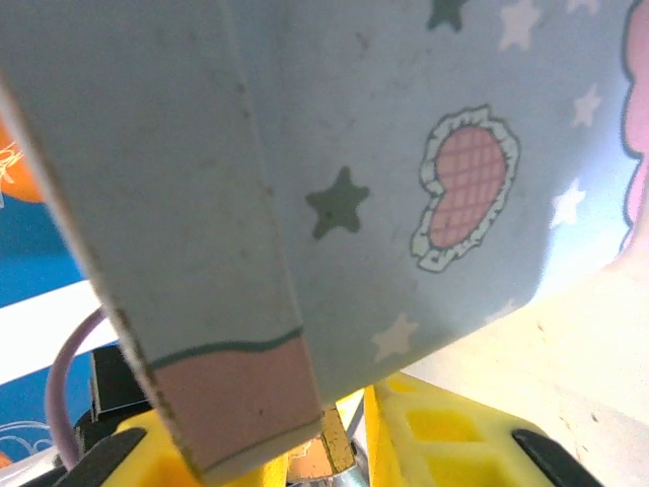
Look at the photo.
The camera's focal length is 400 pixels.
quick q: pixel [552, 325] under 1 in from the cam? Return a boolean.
false

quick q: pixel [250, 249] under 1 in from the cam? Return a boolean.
false

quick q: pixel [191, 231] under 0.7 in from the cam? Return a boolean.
false

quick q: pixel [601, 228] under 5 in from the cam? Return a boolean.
true

